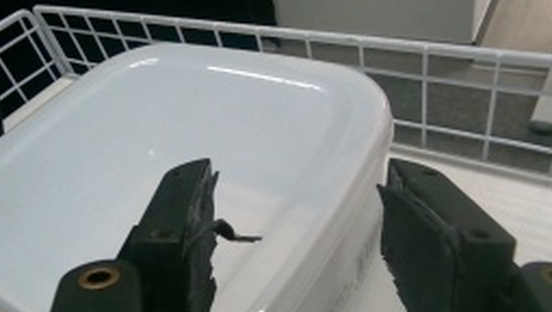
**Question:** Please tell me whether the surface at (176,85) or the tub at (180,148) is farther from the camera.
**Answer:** The surface at (176,85).

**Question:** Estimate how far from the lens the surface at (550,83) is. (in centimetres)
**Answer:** 144.6 centimetres.

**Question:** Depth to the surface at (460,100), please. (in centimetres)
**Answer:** 150.6 centimetres.

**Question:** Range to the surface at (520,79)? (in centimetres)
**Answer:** 154.8 centimetres.

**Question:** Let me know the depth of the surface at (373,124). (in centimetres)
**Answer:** 13.2 centimetres.

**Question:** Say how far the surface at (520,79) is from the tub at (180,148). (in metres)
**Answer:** 1.643 metres.

